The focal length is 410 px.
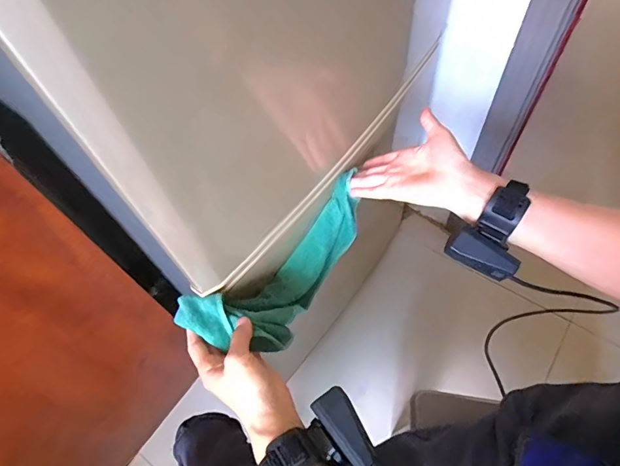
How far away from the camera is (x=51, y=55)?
203mm

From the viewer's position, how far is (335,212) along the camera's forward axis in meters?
0.55

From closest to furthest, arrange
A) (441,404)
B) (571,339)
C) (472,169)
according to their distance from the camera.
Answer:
(472,169) → (441,404) → (571,339)

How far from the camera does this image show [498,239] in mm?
426

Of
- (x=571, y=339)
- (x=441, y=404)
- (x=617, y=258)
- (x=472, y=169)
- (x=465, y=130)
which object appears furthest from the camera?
(x=571, y=339)

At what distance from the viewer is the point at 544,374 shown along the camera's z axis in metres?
0.98

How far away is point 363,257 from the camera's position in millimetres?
1070

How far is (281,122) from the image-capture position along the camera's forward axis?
0.54m

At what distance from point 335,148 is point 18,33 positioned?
1.369 ft

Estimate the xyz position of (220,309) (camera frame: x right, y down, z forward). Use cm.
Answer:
(-9.6, 8.2, 44.3)

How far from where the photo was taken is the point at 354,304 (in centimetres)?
105.1

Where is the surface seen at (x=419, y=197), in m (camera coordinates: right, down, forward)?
(0.125, -0.040, 0.472)

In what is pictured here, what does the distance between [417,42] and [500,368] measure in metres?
0.75

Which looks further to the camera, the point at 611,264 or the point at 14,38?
the point at 611,264

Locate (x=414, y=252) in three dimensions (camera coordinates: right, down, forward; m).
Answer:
(0.270, 0.050, 1.074)

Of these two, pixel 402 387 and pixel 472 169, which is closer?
pixel 472 169

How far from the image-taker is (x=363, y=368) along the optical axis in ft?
3.29

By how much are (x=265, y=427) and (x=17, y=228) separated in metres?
0.32

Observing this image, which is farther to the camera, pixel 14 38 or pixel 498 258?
pixel 498 258

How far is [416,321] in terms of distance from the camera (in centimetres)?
104.9

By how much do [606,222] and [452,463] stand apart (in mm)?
262

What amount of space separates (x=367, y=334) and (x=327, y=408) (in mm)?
682

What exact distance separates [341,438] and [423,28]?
0.67 meters
